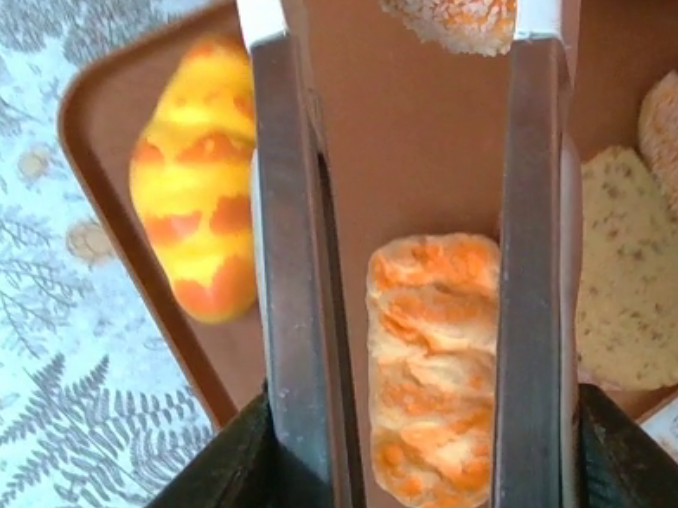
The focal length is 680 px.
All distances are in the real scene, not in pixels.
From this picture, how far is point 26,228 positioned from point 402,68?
0.187 meters

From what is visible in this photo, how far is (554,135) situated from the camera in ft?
0.277

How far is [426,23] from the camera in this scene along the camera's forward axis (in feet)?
0.421

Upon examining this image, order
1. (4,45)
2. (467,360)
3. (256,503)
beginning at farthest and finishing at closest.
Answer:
(4,45), (467,360), (256,503)

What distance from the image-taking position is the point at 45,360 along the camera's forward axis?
30.8cm

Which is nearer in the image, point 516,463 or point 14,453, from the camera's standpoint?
point 516,463

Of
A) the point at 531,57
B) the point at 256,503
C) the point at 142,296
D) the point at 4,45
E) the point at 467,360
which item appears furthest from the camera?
the point at 4,45

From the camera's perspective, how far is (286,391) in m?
0.081

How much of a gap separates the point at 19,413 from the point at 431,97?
231 mm

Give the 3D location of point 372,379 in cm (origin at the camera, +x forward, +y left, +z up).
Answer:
(27.9, -1.4, -5.1)

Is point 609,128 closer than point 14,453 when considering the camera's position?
No

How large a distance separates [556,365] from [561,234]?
16 millimetres

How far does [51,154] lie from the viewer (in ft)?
1.039

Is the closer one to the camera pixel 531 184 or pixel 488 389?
pixel 531 184

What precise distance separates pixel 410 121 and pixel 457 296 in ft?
0.315

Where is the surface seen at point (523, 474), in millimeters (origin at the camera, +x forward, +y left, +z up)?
(73, -20, -24)

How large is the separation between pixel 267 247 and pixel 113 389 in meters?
0.246

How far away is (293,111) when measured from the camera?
9.1cm

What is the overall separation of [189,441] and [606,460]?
263 millimetres

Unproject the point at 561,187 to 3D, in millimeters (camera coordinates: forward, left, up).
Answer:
(83, -28, 8)

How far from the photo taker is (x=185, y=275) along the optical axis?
28.1 cm

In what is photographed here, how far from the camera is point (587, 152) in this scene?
324mm

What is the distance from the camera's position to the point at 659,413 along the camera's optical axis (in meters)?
0.318
